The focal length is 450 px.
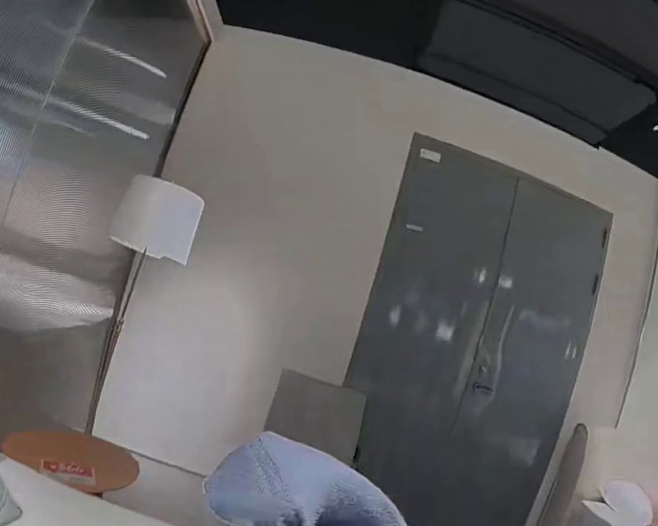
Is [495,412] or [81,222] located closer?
[81,222]

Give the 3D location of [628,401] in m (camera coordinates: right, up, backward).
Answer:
(2.034, -0.844, -2.536)

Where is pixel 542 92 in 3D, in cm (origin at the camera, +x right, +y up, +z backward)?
(130.5, 109.1, -252.9)

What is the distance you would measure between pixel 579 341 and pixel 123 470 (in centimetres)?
264.1

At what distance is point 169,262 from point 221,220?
38.3cm

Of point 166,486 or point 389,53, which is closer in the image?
point 166,486

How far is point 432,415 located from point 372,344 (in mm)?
553

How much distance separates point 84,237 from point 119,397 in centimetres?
101.9

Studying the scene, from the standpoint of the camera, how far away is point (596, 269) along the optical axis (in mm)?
2658

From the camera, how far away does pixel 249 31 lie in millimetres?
2750

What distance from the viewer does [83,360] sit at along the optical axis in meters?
2.051

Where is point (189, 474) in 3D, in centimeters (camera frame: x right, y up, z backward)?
(-80.7, -120.6, -234.0)

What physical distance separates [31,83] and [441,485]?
2846 mm

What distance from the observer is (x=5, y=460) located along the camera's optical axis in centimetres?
87.3

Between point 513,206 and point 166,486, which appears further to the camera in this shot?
point 513,206

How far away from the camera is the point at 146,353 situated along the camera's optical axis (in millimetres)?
2403

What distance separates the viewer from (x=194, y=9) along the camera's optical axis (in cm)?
233.3

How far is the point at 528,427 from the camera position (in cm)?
252.1

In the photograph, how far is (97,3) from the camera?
1.459m

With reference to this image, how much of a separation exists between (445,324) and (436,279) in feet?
0.881

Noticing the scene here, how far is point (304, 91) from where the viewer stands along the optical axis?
8.860 feet
